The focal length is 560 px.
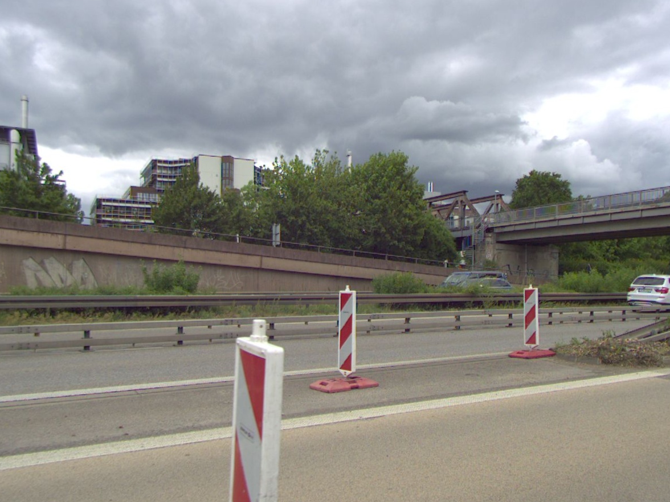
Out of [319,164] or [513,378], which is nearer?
[513,378]

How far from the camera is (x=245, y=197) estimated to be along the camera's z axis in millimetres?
50947

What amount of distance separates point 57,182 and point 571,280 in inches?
1235

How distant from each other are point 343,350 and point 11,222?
71.1ft

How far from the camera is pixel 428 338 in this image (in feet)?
41.3

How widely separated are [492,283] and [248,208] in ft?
93.5

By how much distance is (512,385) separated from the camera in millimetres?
7462

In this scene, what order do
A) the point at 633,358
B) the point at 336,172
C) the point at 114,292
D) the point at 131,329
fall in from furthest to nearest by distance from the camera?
the point at 336,172, the point at 114,292, the point at 131,329, the point at 633,358

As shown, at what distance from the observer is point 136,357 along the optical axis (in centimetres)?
906

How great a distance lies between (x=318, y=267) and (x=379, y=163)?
988 inches

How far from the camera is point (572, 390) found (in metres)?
7.34

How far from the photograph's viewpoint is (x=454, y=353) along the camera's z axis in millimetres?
10425

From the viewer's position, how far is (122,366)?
8410 millimetres

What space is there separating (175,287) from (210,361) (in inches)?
298

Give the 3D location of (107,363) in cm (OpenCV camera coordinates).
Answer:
(-358, 169, 853)

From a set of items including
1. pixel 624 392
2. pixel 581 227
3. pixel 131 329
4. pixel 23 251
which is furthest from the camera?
pixel 581 227

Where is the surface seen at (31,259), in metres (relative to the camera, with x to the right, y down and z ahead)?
(-13.71, 0.35, 24.43)

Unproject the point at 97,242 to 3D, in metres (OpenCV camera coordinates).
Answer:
(-11.18, -0.37, 25.75)

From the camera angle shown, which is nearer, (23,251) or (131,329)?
(131,329)

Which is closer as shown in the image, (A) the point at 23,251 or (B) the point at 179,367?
(B) the point at 179,367

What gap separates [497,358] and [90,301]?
10424 millimetres

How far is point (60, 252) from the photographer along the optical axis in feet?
82.7

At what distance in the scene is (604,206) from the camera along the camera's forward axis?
47086 mm
